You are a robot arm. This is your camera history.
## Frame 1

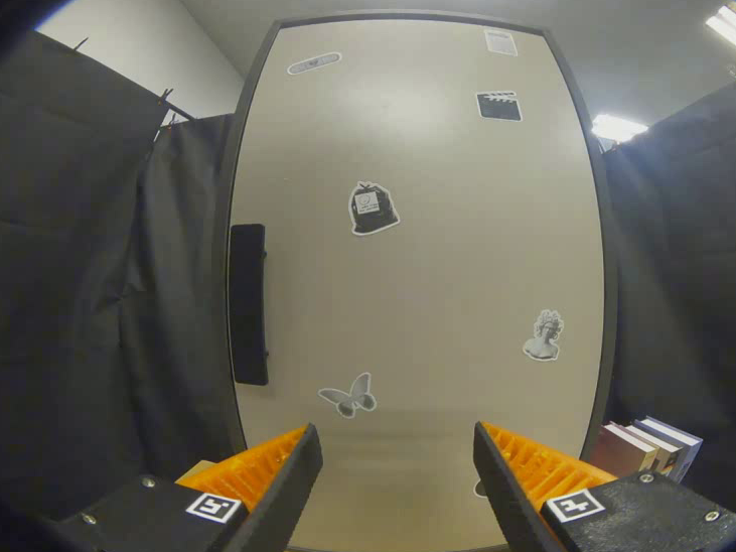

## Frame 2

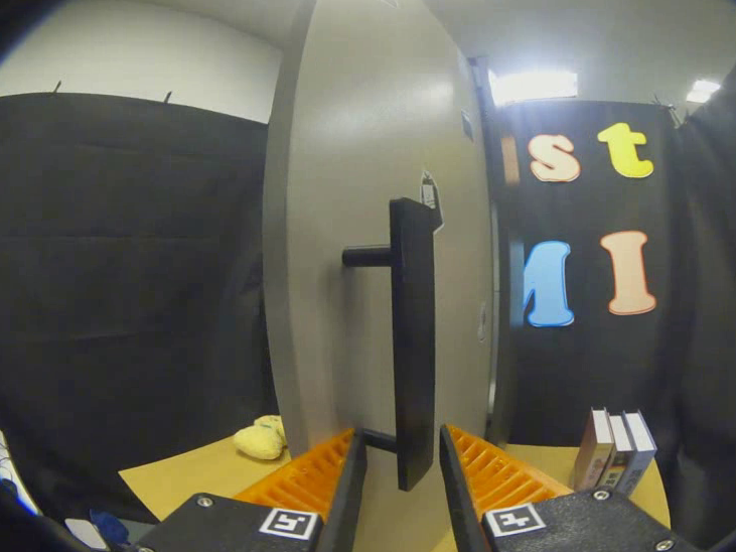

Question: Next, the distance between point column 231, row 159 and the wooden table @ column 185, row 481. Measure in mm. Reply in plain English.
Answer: Close to 1286 millimeters.

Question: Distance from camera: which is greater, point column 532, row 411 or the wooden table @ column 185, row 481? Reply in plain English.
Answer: That's point column 532, row 411.

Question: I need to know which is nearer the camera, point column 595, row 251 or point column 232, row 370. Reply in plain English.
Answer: That would be point column 595, row 251.

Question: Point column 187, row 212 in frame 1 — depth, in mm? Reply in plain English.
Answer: The depth is 1009 millimeters.

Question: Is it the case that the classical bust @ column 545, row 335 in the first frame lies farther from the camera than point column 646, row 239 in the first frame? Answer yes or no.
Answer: No.

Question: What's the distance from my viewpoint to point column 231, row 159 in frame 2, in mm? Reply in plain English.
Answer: Close to 1211 millimeters.

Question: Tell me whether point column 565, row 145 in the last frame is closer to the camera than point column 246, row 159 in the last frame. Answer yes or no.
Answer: Yes.

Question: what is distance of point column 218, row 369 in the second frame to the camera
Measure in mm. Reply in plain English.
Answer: Roughly 1076 millimeters.

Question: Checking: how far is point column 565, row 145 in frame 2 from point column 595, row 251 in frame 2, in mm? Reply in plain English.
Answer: roughly 422 millimeters

